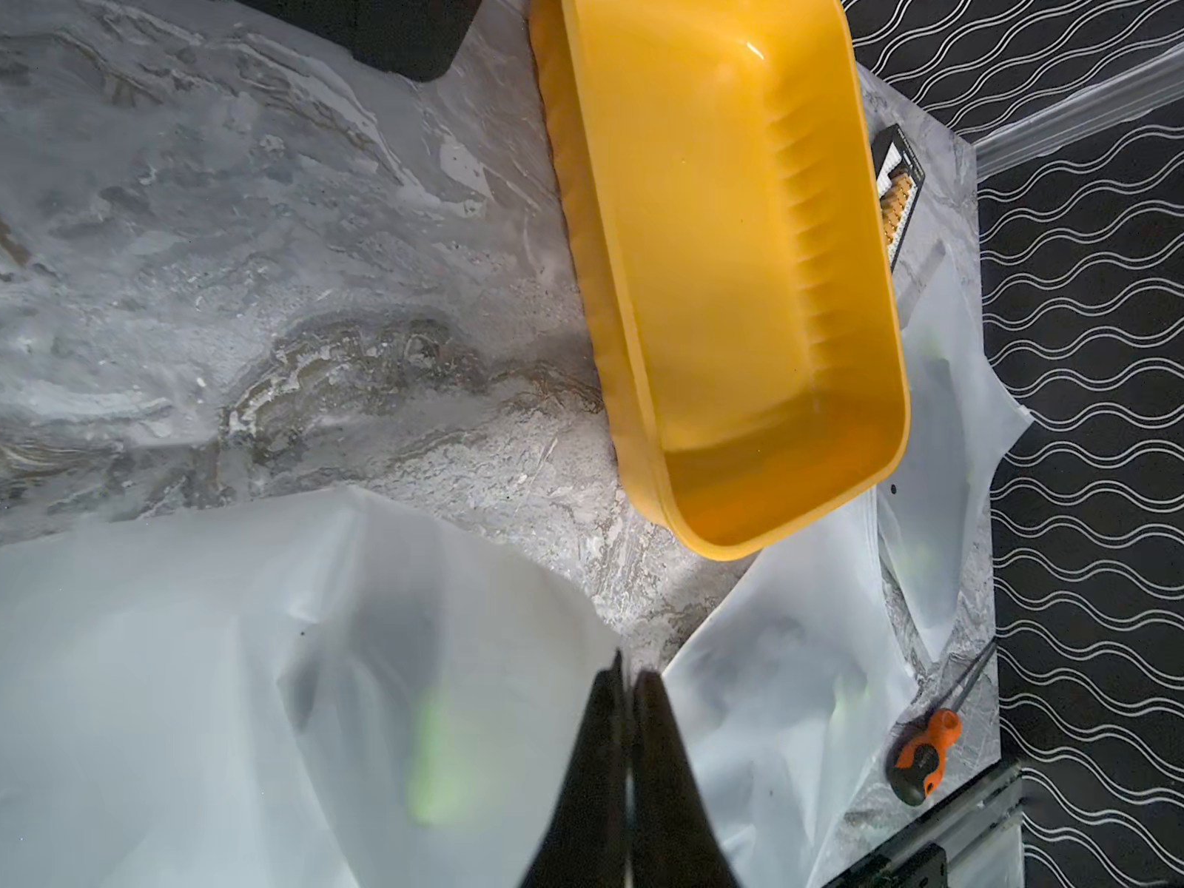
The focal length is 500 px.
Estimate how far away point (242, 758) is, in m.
0.219
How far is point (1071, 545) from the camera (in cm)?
58.0
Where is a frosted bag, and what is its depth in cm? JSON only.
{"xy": [942, 516], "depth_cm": 45.6}
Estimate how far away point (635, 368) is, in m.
0.246
